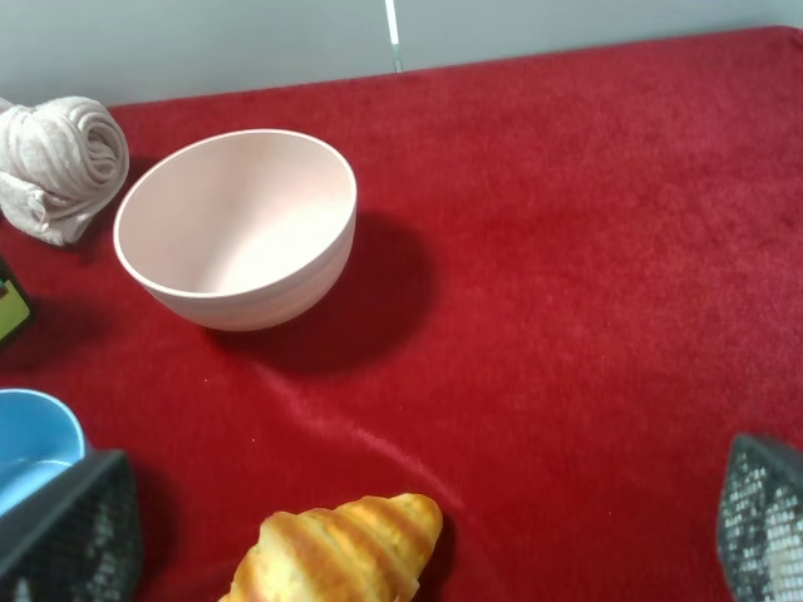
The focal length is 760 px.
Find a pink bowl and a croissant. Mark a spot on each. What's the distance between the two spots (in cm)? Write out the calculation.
Pink bowl: pixel (233, 225), depth ≈ 54.0 cm
Croissant: pixel (338, 552), depth ≈ 34.5 cm
Difference in the image plane ≈ 19.0 cm
Depth difference = 54.0 - 34.5 = 19.5 cm
Total distance = √(difference in the image plane² + depth difference²) = √(19.0² + 19.5²) = 27.2 cm
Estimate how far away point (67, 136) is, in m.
0.530
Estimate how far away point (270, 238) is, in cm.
54.2
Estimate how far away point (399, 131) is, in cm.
61.9
